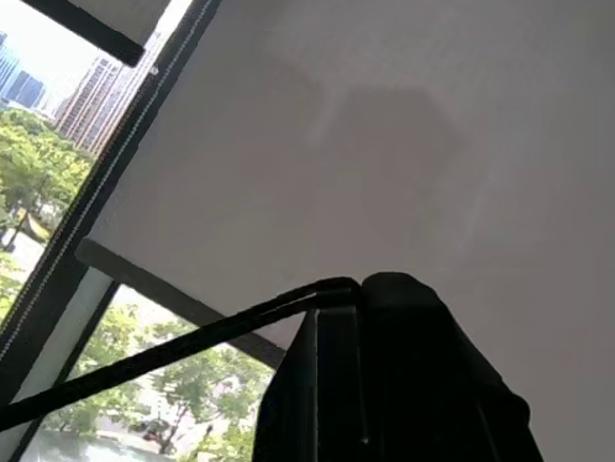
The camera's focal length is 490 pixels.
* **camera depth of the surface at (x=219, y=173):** 510 millimetres
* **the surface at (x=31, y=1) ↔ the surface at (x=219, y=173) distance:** 250 millimetres
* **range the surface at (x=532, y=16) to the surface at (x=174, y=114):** 390 millimetres
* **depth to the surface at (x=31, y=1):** 490 millimetres
